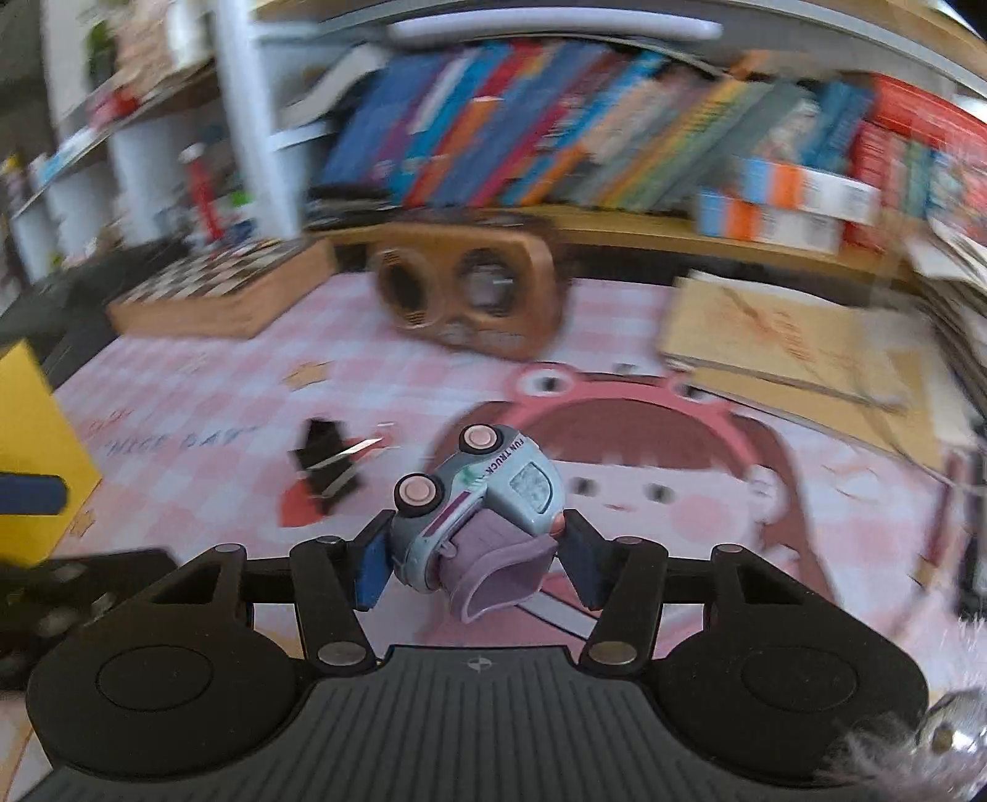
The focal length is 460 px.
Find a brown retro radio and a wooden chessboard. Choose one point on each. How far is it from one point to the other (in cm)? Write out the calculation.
Brown retro radio: pixel (461, 279), depth ~ 27.1 cm
Wooden chessboard: pixel (227, 293), depth ~ 34.9 cm
Difference in the image plane ~ 20.7 cm
Depth difference = 34.9 - 27.1 = 7.8 cm
Total distance = sqrt(difference in the image plane**2 + depth difference**2) = sqrt(20.7**2 + 7.8**2) = 22.1 cm
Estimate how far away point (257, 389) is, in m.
0.30
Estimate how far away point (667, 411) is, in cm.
24.1
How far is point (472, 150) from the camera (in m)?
0.43
